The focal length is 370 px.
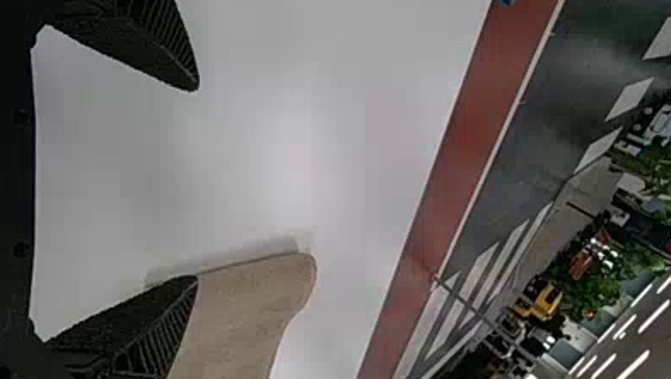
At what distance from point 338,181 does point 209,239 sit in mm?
146

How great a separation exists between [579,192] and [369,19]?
24.258ft

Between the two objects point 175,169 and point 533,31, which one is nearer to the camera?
point 175,169

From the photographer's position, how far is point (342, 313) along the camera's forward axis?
1.922 feet

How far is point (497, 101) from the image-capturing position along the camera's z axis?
2.531m

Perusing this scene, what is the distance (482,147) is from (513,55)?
27.50 inches

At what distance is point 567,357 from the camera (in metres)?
7.931

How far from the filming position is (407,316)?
370.1cm

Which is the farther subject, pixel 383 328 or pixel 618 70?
pixel 618 70

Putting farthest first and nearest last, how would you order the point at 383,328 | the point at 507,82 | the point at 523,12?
the point at 383,328
the point at 507,82
the point at 523,12

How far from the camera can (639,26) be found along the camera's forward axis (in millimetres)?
3908

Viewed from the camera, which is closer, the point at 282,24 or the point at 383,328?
the point at 282,24

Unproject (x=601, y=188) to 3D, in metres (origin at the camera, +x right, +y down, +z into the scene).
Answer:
(5.566, -0.016, 7.511)

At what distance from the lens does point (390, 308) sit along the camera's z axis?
3262mm

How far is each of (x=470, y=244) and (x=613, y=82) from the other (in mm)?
2832

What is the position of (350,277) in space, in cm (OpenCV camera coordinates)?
(2.3, 12.7, 53.8)

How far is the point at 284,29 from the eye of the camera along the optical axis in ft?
0.860

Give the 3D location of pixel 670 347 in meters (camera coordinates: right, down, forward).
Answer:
(5.600, 2.646, 6.035)

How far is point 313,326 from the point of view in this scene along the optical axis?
1.788 feet

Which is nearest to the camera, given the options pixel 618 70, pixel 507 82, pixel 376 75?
pixel 376 75

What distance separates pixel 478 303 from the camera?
566.4 cm

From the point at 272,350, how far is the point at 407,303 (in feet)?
10.584

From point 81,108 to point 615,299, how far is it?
10191 millimetres
